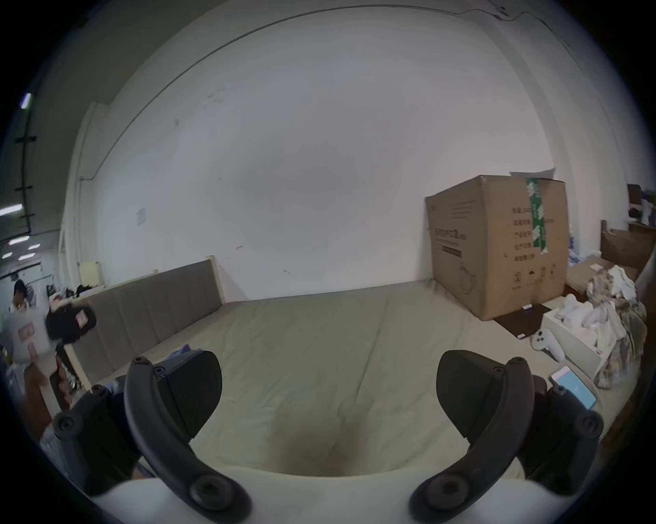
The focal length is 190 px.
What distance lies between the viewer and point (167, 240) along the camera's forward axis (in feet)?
4.61

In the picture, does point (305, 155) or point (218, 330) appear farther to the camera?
point (305, 155)

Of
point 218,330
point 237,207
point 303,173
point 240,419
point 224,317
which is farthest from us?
point 237,207

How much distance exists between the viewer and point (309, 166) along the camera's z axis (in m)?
1.12

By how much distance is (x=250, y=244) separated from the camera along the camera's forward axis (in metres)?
1.27

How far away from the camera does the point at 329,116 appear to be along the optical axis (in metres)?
1.03

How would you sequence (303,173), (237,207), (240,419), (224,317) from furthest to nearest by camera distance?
(237,207)
(303,173)
(224,317)
(240,419)

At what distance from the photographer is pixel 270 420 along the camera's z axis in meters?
0.33

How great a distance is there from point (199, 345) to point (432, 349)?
0.93m

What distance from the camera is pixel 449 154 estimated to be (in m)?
0.95

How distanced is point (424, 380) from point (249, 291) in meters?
1.26

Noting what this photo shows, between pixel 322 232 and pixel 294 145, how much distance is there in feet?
2.00

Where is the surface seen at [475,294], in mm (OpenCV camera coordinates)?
(556, 123, 591)

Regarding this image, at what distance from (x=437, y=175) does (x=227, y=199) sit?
1.44 metres

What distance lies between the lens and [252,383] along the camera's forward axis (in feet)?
1.50

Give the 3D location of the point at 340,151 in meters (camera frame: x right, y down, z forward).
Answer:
(0.080, -0.685, 1.071)

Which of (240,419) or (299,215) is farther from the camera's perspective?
(299,215)

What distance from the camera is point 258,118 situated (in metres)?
1.10

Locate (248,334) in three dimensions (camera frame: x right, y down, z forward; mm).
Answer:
(-352, 322, 783)

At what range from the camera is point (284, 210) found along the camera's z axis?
1197 millimetres

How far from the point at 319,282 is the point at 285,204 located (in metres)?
0.55

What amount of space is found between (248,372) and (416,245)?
3.541 feet

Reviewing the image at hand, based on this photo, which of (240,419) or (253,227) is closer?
(240,419)
